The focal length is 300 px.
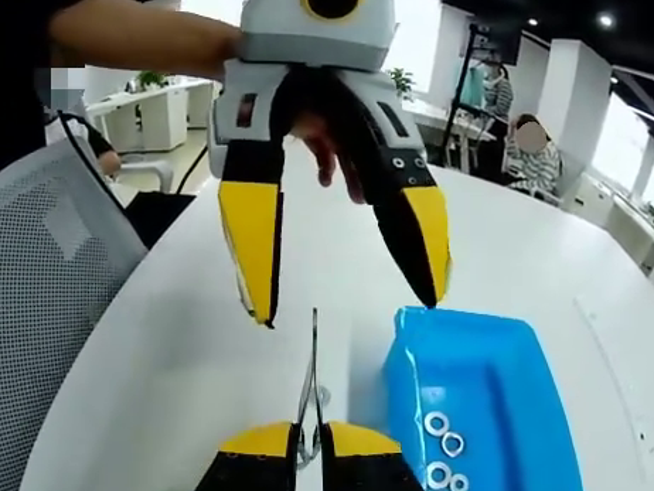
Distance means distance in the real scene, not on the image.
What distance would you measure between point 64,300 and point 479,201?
67.4cm

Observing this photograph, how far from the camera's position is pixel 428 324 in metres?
0.20

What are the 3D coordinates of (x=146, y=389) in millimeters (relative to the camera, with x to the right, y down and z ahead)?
(-126, 97, 163)

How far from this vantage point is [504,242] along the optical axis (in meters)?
0.43

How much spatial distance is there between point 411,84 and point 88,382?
3323 mm

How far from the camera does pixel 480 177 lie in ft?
6.71

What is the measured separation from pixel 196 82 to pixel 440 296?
160.08 inches

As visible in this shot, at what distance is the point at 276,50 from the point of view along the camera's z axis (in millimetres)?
125

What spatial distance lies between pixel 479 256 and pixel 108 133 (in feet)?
13.16

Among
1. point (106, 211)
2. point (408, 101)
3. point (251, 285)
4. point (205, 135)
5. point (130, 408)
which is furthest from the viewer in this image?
point (205, 135)

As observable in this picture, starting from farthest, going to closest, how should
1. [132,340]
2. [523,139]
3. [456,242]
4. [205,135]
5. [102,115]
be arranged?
[205,135] > [102,115] > [523,139] > [456,242] > [132,340]

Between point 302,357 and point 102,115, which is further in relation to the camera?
point 102,115

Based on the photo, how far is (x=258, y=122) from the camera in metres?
0.12

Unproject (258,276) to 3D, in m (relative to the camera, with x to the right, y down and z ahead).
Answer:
(-0.022, 0.010, 0.092)

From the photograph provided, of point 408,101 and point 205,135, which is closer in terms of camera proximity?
point 408,101

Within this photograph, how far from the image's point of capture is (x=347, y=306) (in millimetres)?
262

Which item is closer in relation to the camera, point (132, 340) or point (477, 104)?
point (132, 340)

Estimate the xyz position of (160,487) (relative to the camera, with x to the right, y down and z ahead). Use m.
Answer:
(-0.097, 0.137, 0.110)

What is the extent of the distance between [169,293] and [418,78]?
4.23m

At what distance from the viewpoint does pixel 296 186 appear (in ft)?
1.53

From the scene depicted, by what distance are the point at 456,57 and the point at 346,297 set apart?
4320mm

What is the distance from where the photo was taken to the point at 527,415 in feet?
0.52

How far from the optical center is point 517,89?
124.49 inches
